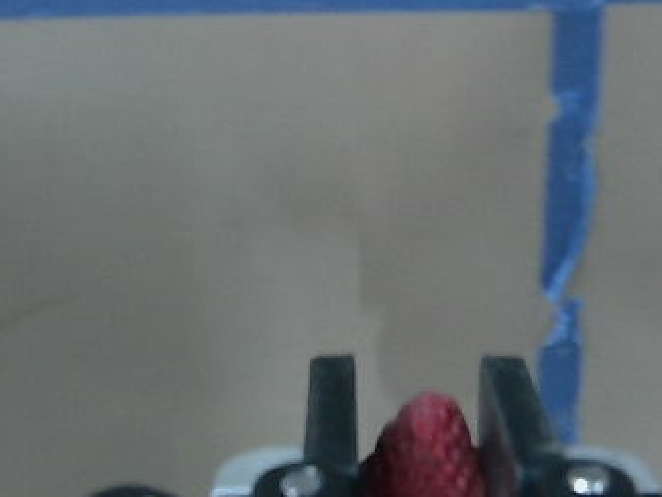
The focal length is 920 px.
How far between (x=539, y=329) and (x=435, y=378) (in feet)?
0.077

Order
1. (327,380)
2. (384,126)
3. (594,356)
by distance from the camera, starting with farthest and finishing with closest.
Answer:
(594,356) → (384,126) → (327,380)

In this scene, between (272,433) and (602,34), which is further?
(272,433)

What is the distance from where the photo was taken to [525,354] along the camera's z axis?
0.189 metres

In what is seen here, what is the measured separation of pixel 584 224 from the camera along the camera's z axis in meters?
0.181

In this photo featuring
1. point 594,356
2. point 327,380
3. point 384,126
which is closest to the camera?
point 327,380

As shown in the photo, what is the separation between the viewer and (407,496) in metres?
0.139

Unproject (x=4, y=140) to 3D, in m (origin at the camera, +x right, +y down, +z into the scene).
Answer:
(-0.059, -0.020, 0.166)

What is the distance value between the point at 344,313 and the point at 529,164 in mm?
46

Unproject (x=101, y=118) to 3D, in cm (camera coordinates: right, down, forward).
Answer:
(-4.1, -2.3, 16.6)

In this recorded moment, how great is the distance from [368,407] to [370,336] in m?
0.016

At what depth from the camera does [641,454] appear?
200 millimetres

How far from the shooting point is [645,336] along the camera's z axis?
0.625ft

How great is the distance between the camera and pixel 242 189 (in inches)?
6.79

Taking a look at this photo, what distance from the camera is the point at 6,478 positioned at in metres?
0.188

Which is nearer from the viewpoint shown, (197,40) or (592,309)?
(197,40)

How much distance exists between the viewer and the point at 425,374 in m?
0.189

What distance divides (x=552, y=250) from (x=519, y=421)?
57 millimetres

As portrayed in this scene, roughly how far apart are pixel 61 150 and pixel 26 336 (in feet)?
0.124

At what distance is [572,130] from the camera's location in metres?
0.174

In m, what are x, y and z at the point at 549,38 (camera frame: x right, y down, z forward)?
(0.040, -0.039, 0.168)

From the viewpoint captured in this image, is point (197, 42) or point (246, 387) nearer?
point (197, 42)
